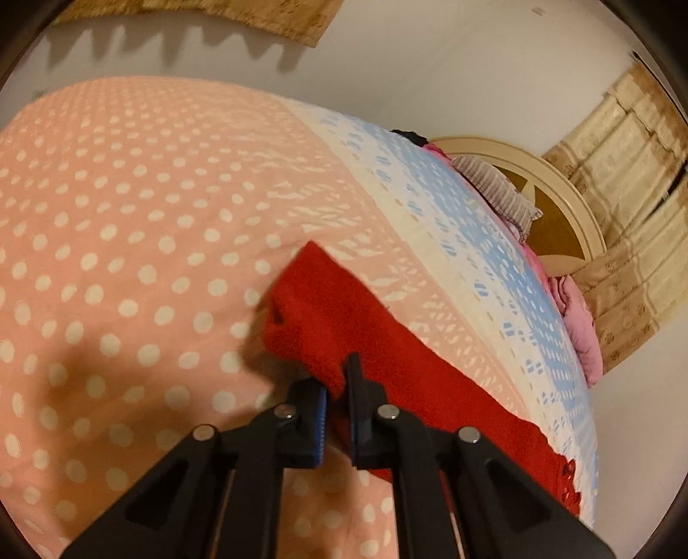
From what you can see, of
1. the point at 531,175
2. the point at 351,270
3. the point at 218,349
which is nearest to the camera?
the point at 218,349

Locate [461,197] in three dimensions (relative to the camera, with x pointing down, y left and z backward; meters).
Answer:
(-0.290, -0.381, -0.697)

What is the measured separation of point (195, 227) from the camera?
0.413 feet

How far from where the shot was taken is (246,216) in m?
0.152

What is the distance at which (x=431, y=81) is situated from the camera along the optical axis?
1356mm

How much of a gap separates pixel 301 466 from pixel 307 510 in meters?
0.042

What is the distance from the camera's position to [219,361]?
9.9 cm

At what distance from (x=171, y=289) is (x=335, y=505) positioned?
0.120 metres

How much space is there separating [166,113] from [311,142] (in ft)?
0.568

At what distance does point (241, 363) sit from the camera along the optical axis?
0.342 feet

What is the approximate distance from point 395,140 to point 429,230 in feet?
1.511

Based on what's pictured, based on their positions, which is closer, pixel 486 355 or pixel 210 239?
pixel 210 239

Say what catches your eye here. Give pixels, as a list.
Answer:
- sweater sleeve (327, 318)

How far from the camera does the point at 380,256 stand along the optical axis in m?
0.212

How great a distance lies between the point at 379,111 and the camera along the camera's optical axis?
167.6cm

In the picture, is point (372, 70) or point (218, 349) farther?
point (372, 70)

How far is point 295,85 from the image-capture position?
3.573 ft

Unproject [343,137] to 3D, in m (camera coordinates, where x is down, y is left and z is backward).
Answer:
(-0.243, -0.012, -0.361)
